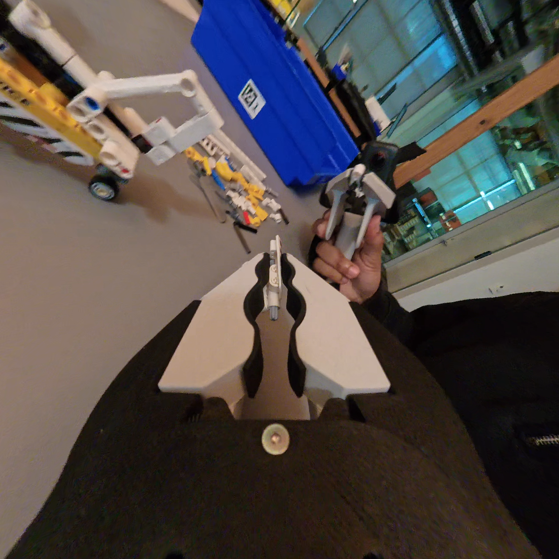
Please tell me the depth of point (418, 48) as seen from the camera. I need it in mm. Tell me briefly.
Maybe 4520 millimeters.

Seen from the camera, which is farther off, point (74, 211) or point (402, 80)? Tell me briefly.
Point (402, 80), by depth.

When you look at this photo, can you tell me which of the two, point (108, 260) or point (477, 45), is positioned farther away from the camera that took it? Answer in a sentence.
Point (477, 45) is more distant.

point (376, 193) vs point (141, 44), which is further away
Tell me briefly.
Point (141, 44).

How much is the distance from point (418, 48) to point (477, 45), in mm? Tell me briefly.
approx 1012 millimeters

